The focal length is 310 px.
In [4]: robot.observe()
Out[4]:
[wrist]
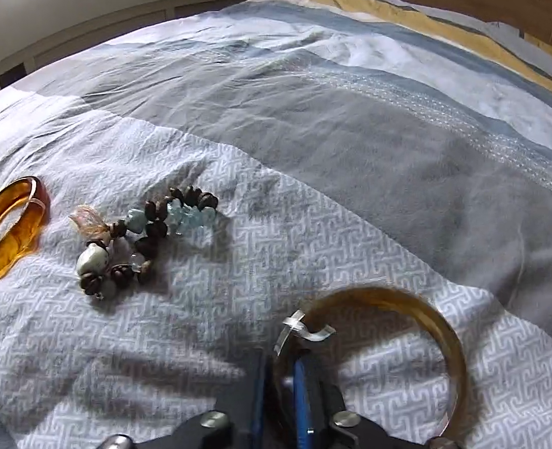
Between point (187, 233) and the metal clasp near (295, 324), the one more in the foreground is the metal clasp near (295, 324).
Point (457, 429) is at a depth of 7.7 centimetres.
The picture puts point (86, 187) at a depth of 16.5 centimetres.
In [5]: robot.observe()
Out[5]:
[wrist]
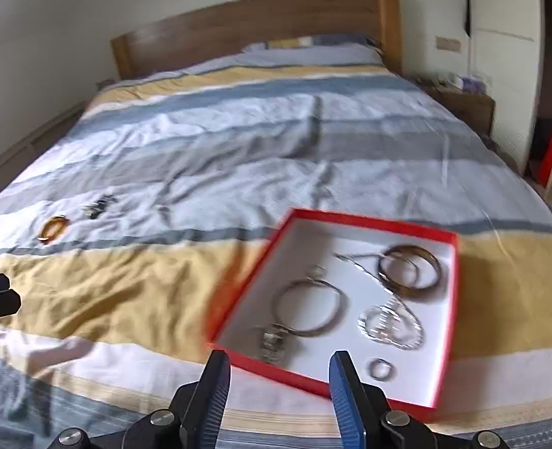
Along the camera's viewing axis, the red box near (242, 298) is 31.1 centimetres out.
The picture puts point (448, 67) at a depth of 166.1 centimetres.
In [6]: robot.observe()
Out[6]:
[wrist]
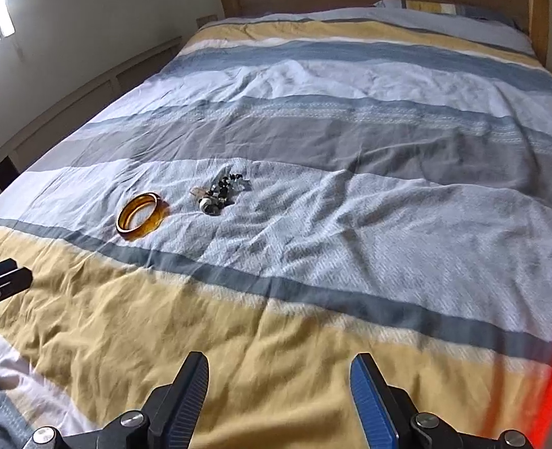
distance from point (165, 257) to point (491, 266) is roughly 34.2 centimetres
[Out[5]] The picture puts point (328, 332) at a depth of 28.6 centimetres.
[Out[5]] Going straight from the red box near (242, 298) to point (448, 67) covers 211.6 centimetres.
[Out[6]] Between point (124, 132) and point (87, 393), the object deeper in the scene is point (124, 132).
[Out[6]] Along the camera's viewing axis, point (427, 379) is 19.0 centimetres out.
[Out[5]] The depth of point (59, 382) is 26.0 centimetres.
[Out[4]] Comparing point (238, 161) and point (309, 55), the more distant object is point (309, 55).
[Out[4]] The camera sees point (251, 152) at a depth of 18.2 centimetres.
